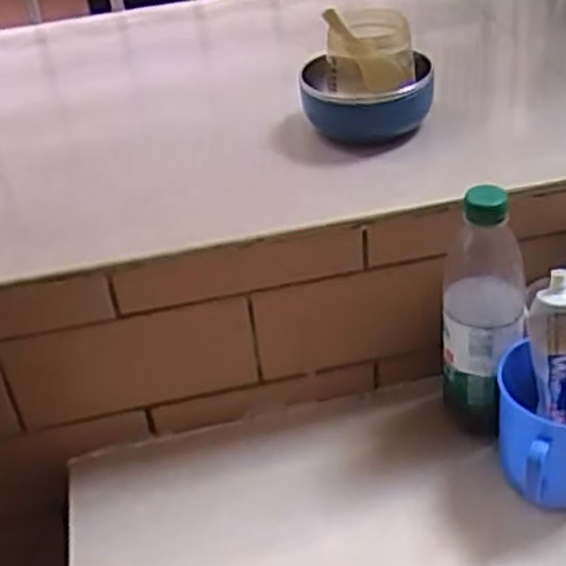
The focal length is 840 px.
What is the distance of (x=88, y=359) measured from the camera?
678 mm

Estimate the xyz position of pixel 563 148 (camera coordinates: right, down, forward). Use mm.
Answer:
(232, -111, 682)

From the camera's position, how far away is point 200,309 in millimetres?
670

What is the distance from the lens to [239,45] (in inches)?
37.92

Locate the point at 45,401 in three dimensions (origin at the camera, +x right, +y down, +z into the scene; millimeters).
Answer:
(-192, 95, 695)

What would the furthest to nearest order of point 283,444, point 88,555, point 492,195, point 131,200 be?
point 131,200, point 283,444, point 88,555, point 492,195

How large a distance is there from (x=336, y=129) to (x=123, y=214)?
9.82 inches

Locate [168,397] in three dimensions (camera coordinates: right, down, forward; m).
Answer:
(-0.095, 0.095, 0.717)

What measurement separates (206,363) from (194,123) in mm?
250

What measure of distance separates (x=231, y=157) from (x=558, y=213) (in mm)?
285

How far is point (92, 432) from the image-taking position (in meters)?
0.722

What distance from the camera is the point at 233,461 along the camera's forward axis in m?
0.715

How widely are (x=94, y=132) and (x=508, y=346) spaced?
19.56 inches

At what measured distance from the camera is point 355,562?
641 millimetres

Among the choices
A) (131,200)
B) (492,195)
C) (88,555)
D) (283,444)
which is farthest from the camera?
(131,200)

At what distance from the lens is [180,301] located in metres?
0.658

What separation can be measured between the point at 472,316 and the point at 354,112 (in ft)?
0.658

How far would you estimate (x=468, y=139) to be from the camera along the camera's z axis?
72.2 centimetres

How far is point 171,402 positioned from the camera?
0.720 m

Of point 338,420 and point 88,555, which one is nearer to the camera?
point 88,555

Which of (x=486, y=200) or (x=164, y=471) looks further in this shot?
(x=164, y=471)

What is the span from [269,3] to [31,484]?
2.005 feet

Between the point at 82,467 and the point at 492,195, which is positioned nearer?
the point at 492,195
